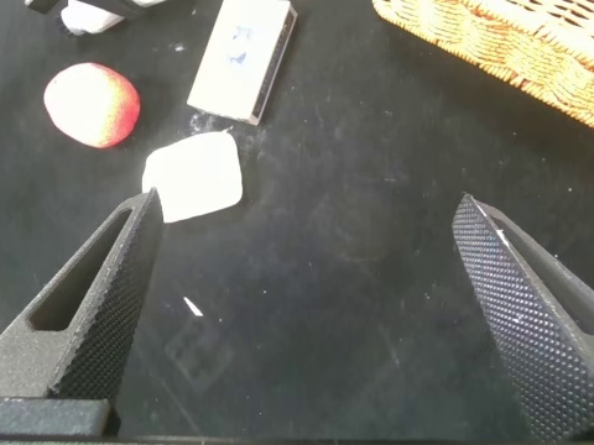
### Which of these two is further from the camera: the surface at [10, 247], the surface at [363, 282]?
Of the two, the surface at [10, 247] and the surface at [363, 282], the farther is the surface at [10, 247].

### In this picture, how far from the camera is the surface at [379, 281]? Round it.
The surface at [379, 281] has a depth from the camera of 0.27 m.

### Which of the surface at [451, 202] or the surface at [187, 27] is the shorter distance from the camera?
Comparing the surface at [451, 202] and the surface at [187, 27], the smaller distance from the camera belongs to the surface at [451, 202].

